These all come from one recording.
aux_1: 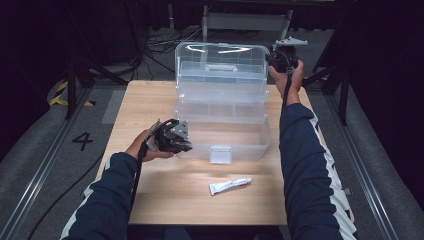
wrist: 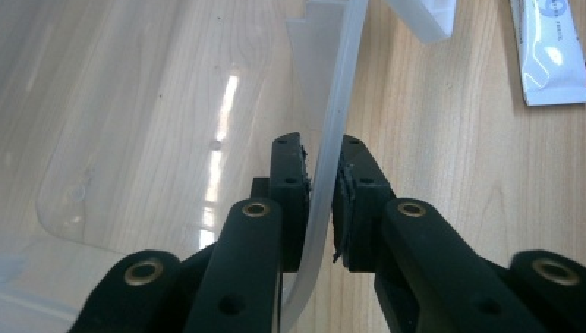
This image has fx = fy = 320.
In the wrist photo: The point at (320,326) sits 15.8 cm from the camera.
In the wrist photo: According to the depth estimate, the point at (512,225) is 15.8 cm from the camera.
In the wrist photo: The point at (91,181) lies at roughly 19.3 cm from the camera.
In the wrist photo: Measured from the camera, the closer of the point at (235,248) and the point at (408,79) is the point at (235,248).
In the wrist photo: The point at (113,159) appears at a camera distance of 19.5 cm.
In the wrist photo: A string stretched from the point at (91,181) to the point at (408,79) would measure 19.9 cm.
